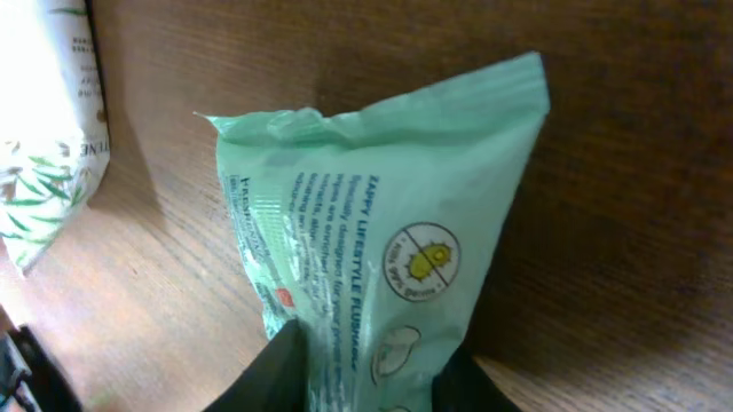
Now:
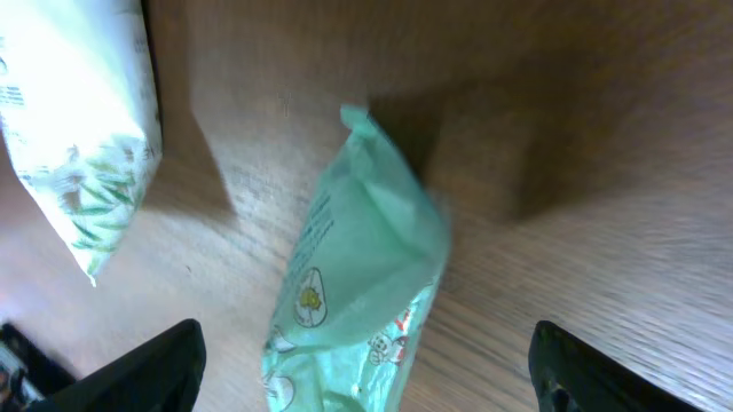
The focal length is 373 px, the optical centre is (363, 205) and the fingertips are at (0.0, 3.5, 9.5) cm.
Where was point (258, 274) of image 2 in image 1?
[183, 276]
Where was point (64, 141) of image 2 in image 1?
[9, 135]
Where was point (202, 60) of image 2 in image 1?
[131, 58]
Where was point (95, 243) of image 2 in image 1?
[26, 234]
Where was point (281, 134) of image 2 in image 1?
[198, 133]
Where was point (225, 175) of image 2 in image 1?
[153, 176]
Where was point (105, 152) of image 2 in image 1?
[42, 146]
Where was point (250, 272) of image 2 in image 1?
[177, 275]
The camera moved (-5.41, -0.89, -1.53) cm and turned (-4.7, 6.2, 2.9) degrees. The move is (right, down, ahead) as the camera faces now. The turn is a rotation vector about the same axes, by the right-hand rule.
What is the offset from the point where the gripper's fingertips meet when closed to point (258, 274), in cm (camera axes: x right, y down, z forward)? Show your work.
Same point in image 1: (183, 276)
Lens distortion: small
With the camera's turn undone = (183, 276) rotated by (4.7, -6.2, -2.9) degrees = (137, 258)
Shift in x = 137 - 258 = -121 px
Pixels from centre = 137 - 363 = -226 px
Depth = (focal length * move right - pixels from centre * move ahead) / shift = (373 * (-5.41) - (-226) * (-1.53)) / (-121) = (-2017.93 - 345.78) / (-121) = -2363.71 / (-121) = 19.5 cm
Right of the camera = (x - centre x) * depth / focal length = (258 - 363) * 19.5 / 373 = -5.5 cm
Down from the camera = (y - centre y) * depth / focal length = (274 - 205) * 19.5 / 373 = 3.6 cm
Offset = (right, down, depth) - fingertips = (-5.5, 3.6, 19.5) - (0.0, 3.5, 9.5) = (-5.5, 0.1, 10.0) cm
Between the fingers? no
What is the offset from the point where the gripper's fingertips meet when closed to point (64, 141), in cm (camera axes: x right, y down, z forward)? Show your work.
Same point in image 1: (9, 135)
Lens distortion: small
With the camera's turn undone = (9, 135) rotated by (4.7, -6.2, -2.9) degrees = (-89, 114)
Shift in x = -89 - 64 = -153 px
Pixels from centre = -89 - 363 = -452 px
Depth = (focal length * move right - pixels from centre * move ahead) / shift = (373 * (-5.41) - (-452) * (-1.53)) / (-153) = (-2017.93 - 691.56) / (-153) = -2709.49 / (-153) = 17.7 cm
Right of the camera: about -14.4 cm
Down from the camera: about -3.1 cm
Offset = (right, down, depth) - fingertips = (-14.4, -3.1, 17.7) - (0.0, 3.5, 9.5) = (-14.4, -6.6, 8.2) cm
Between the fingers? no
